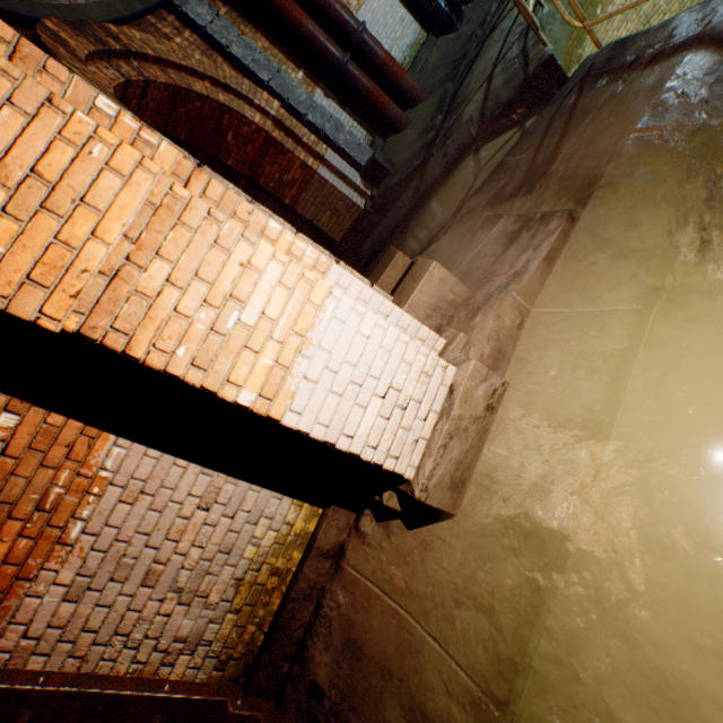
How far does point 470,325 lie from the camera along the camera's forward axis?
2834 mm

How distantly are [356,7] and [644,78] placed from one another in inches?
305

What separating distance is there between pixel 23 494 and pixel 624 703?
10.5ft

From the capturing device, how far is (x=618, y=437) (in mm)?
2088

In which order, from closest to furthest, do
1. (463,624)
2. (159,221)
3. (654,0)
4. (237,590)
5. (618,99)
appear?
(159,221)
(463,624)
(237,590)
(618,99)
(654,0)

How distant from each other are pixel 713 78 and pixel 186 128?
6447 millimetres

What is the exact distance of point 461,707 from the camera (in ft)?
6.45

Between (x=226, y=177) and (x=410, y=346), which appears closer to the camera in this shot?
(x=410, y=346)

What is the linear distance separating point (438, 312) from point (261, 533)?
2241 millimetres

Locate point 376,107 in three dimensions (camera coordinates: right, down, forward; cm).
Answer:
(32, -531, 757)

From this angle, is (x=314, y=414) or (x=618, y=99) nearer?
(x=314, y=414)

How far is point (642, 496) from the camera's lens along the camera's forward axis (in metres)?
1.87

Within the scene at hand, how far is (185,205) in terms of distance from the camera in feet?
5.87

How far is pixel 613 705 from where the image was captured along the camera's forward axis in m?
1.60

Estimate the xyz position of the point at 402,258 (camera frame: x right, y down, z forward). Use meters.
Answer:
(0.42, -1.05, 3.66)

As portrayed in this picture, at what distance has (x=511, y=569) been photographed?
2.09 meters

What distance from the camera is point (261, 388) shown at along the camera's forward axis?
197 centimetres

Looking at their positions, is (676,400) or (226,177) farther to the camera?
(226,177)

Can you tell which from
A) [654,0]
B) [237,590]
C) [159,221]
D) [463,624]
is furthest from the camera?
[654,0]

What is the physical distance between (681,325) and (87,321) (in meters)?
3.11

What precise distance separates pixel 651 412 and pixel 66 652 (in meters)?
3.72

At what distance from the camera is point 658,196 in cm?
246

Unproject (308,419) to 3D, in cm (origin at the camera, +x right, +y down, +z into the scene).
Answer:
(-31, 34, 210)
